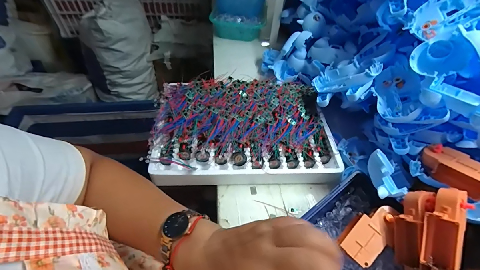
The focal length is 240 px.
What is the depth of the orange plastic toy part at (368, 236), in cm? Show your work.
Edges: (347, 254), (396, 211)
Actual size ≈ 9.2 cm
Size in the image = √((396 - 347)² + (254 - 211)²) = 65 px
Depth = focal length × actual size / size in the image = 240 × 9.2 / 65 = 34.0 cm
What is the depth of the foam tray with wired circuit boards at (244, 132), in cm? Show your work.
Edges: (146, 157), (341, 157)
Actual size ≈ 39.7 cm
Size in the image = 341 - 146 = 195 px
Depth = focal length × actual size / size in the image = 240 × 39.7 / 195 = 48.9 cm
